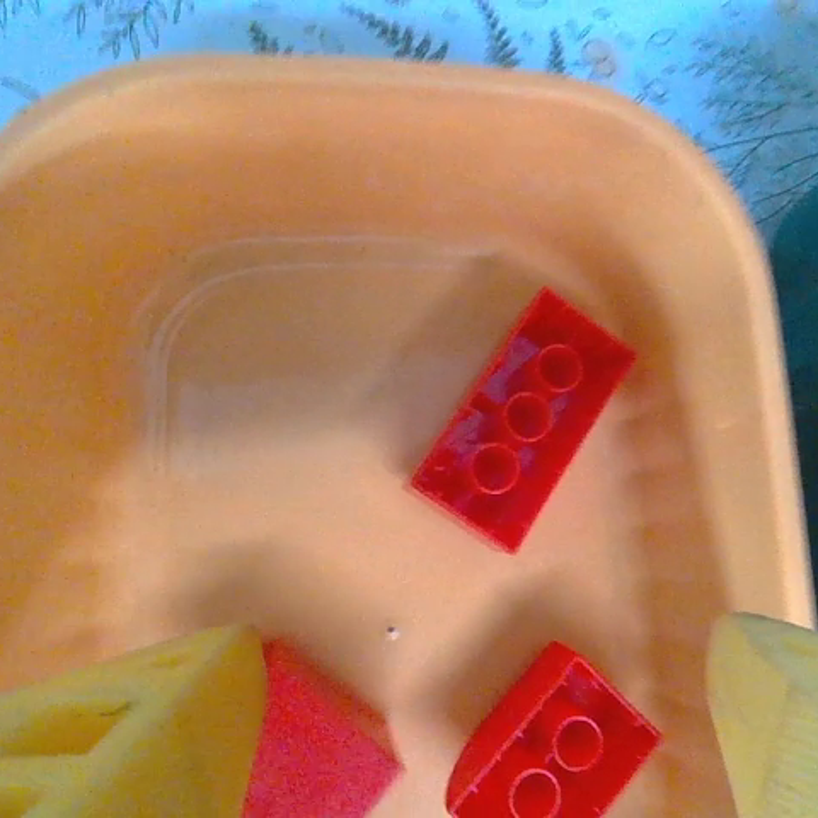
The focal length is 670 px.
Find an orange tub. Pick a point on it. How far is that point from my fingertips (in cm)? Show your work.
Where the fingertips would meet: pixel (485, 653), depth ≈ 9.4 cm
Orange tub: pixel (225, 280), depth ≈ 18.1 cm
Forward = object depth − fingertip depth = 18.1 − 9.4 = 8.7 cm
Right of the fingertips ≈ -6.9 cm
Down from the fingertips ≈ -7.0 cm
Total distance = √(forward² + right² + down²) = √(8.7² + (-6.9)² + (-7.0)²) = 13.1 cm
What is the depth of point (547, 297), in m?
0.175
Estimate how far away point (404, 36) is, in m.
0.208
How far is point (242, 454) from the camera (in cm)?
17.8
